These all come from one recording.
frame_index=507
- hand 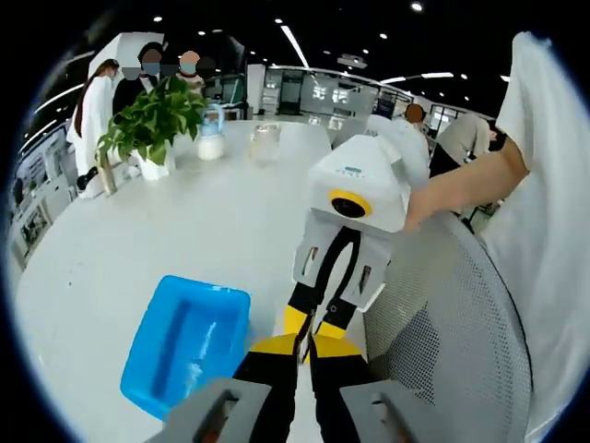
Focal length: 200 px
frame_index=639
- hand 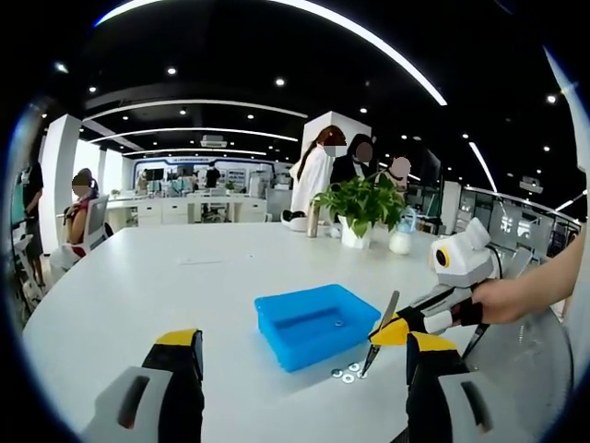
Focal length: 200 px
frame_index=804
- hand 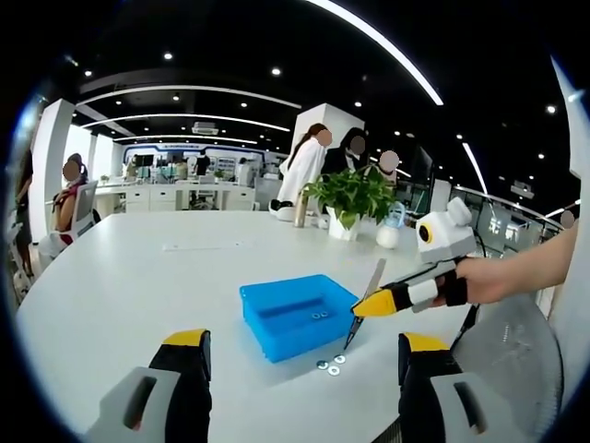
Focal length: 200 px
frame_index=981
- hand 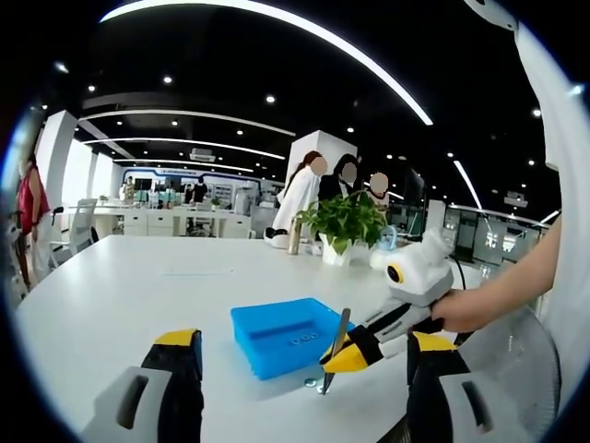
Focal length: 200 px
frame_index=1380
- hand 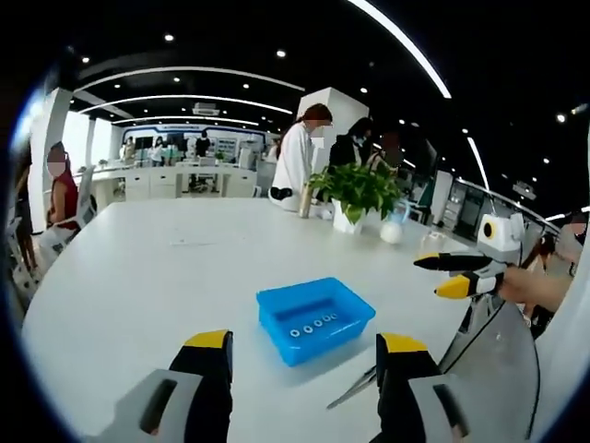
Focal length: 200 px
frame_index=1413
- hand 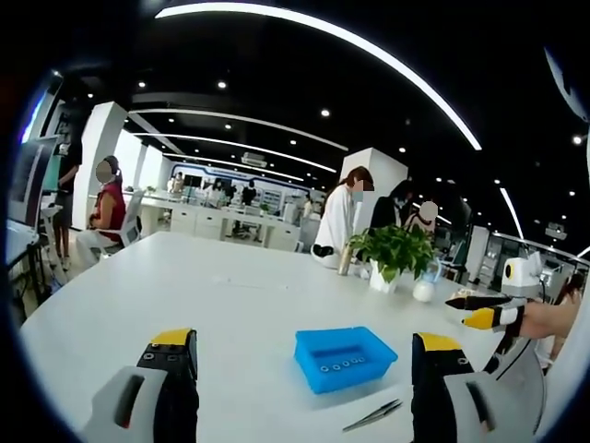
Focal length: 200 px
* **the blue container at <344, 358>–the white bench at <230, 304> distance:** 31.4 centimeters
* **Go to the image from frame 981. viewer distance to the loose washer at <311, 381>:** 22.1 centimeters
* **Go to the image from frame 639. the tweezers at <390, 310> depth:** 22.0 centimeters
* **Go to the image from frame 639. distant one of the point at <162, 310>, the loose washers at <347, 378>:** the point at <162, 310>
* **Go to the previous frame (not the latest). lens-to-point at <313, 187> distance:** 84.7 centimeters
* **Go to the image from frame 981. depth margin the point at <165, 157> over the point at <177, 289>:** 372.9 centimeters
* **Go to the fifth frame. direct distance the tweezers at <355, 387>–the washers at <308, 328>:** 13.2 centimeters
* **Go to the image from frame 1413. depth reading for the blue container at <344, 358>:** 34.4 centimeters
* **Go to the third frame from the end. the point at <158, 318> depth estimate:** 26.7 centimeters
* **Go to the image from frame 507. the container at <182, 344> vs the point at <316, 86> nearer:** the container at <182, 344>
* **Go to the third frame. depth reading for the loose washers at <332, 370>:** 21.8 centimeters
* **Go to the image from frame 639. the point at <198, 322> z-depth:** 27.9 centimeters
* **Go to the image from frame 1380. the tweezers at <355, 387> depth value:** 21.4 centimeters
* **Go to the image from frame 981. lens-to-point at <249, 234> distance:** 252.4 centimeters
